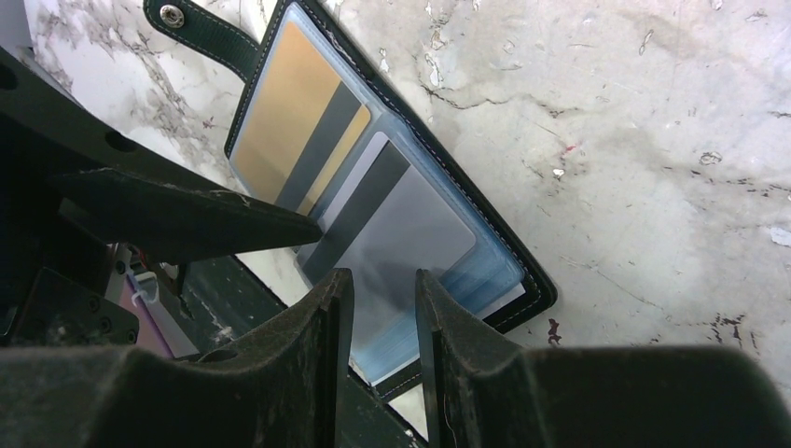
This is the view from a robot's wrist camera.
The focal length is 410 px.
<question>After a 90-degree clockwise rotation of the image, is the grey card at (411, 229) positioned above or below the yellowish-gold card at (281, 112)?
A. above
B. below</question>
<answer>B.</answer>
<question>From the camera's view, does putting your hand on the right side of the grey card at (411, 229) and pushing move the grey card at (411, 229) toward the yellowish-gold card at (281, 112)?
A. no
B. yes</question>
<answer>B.</answer>
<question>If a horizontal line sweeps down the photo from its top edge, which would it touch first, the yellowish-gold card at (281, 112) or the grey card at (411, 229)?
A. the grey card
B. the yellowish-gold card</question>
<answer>B.</answer>
